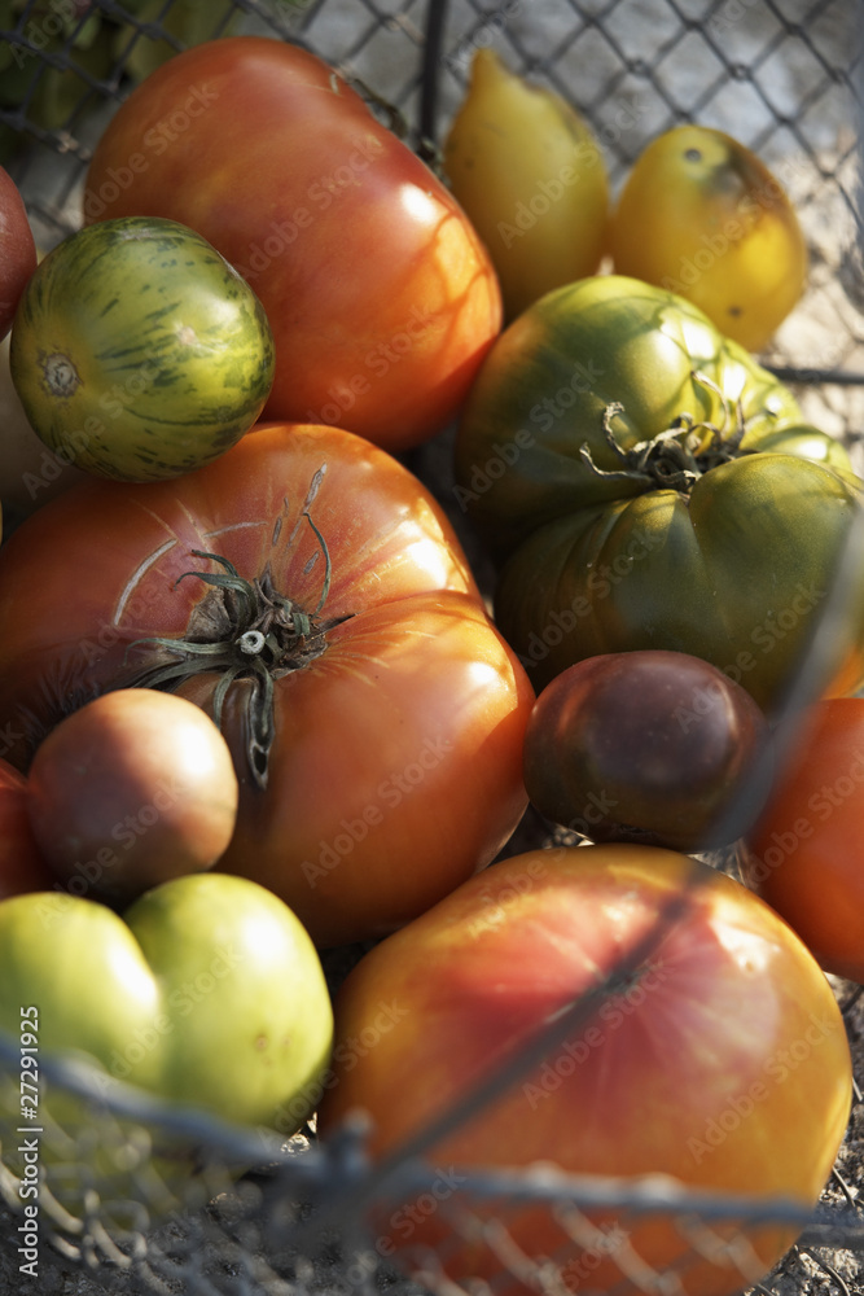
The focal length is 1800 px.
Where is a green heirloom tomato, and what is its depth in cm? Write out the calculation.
Location: (602, 403)
Edge pixels: (459, 446), (754, 360)
Apparent size = sqrt((754 - 459)^2 + (446 - 360)^2) = 307 px
Physical size ≈ 6.5 cm
Depth = focal length * physical size / apparent size = 1800 * 6.5 / 307 = 38.1 cm
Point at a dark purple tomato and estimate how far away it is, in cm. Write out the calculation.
Location: (647, 751)
Edge pixels: (527, 735), (763, 766)
Apparent size = sqrt((763 - 527)^2 + (766 - 735)^2) = 238 px
Physical size ≈ 4.2 cm
Depth = focal length * physical size / apparent size = 1800 * 4.2 / 238 = 31.8 cm
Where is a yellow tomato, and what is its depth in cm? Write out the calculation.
Location: (526, 183)
Edge pixels: (485, 48), (560, 287)
Apparent size = sqrt((560 - 485)^2 + (287 - 48)^2) = 250 px
Physical size ≈ 5.9 cm
Depth = focal length * physical size / apparent size = 1800 * 5.9 / 250 = 42.5 cm
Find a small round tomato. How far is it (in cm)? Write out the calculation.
Location: (139, 351)
Edge pixels: (48, 253), (232, 445)
Apparent size = sqrt((232 - 48)^2 + (445 - 253)^2) = 266 px
Physical size ≈ 4.8 cm
Depth = focal length * physical size / apparent size = 1800 * 4.8 / 266 = 32.5 cm
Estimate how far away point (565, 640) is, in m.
0.37
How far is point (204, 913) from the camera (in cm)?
28.7
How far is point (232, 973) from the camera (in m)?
0.28
